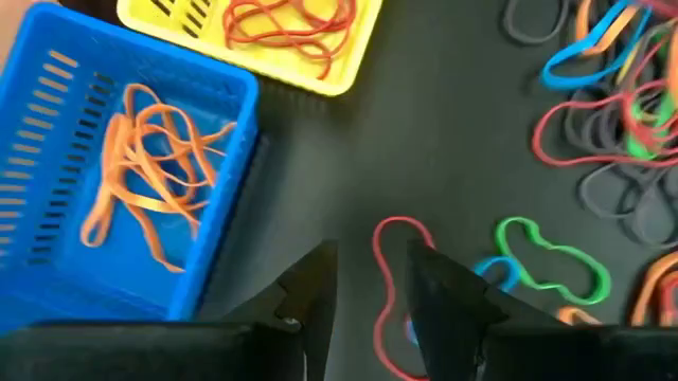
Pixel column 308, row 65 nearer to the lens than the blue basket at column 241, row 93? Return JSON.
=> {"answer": false}
